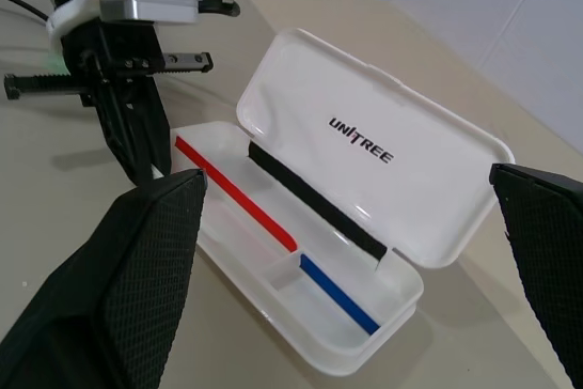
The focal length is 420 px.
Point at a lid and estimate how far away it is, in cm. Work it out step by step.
Position in the image: (389, 155)
Edge pixels: (252, 78), (484, 217)
Apparent size = √((484 − 252)² + (217 − 78)²) = 270 px
Physical size ≈ 20.1 cm
Depth = focal length × physical size ÷ apparent size = 420 × 20.1 ÷ 270 = 31.3 cm
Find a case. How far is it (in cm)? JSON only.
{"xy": [346, 171], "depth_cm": 31.2}
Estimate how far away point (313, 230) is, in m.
0.301
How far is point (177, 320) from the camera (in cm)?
8.1
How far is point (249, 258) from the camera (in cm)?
25.7
